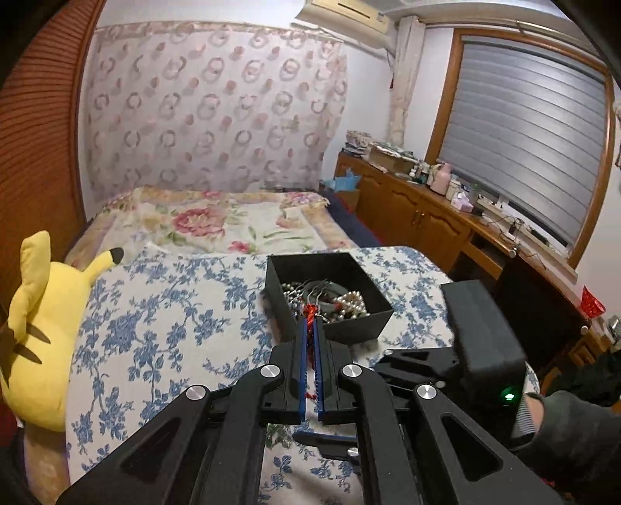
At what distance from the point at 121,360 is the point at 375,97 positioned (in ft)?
8.718

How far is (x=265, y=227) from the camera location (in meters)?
1.097

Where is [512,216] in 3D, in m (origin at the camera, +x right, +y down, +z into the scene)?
(1.401, -0.330, 1.184)

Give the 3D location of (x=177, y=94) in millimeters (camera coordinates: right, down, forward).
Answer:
(-1031, -1312, 1286)

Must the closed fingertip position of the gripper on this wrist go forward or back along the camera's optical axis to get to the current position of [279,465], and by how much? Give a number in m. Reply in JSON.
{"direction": "forward", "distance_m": 0.024}

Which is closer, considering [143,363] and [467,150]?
[143,363]

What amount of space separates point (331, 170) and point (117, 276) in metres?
2.319

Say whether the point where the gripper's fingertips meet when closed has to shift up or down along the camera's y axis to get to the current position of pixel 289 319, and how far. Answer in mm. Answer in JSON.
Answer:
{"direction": "down", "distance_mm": 23}

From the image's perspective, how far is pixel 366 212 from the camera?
6.444 ft

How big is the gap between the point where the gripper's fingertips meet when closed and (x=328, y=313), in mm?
181

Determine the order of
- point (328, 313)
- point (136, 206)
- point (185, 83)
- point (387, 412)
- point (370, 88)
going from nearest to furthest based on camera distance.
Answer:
point (387, 412) → point (328, 313) → point (136, 206) → point (185, 83) → point (370, 88)

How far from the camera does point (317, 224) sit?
4.019 ft

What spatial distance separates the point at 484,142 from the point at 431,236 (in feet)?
3.138

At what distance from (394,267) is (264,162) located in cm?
184.5

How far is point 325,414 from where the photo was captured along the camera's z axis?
0.067m

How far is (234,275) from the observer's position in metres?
0.356

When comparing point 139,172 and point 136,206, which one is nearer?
point 136,206

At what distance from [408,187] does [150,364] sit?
1739 mm

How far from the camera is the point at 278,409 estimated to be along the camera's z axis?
0.067 meters

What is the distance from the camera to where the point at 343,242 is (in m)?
1.101

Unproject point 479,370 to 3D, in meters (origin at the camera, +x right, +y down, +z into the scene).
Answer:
(0.064, 0.040, 0.067)

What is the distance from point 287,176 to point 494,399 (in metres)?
2.259

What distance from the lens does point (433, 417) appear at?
0.053m

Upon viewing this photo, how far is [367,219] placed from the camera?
6.474 ft

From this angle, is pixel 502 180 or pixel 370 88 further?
pixel 370 88

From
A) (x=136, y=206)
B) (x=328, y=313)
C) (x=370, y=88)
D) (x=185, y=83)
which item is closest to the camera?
(x=328, y=313)

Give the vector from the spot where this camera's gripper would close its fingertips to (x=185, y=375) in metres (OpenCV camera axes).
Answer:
(-0.131, 0.082, 0.076)
